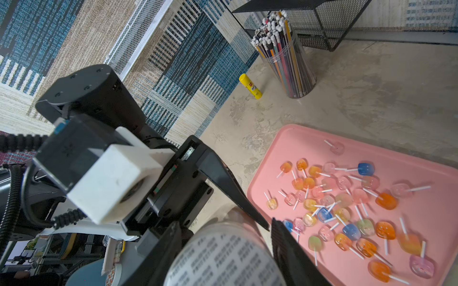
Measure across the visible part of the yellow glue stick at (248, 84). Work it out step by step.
True span: about 9.9 cm
Endpoints: (240, 75), (260, 97)
Span in pixels = sqrt((260 - 240)^2 + (97 - 75)^2) = 30 px
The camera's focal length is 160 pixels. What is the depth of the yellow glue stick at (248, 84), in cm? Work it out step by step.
Depth = focal length * true span / span in pixels = 160 * 9.9 / 30 = 52.8 cm
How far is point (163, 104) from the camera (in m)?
0.661
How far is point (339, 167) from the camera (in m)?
0.311
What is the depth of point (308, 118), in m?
0.401
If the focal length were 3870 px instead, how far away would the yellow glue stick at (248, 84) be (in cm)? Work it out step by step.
Depth = focal length * true span / span in pixels = 3870 * 9.9 / 30 = 1277.1 cm
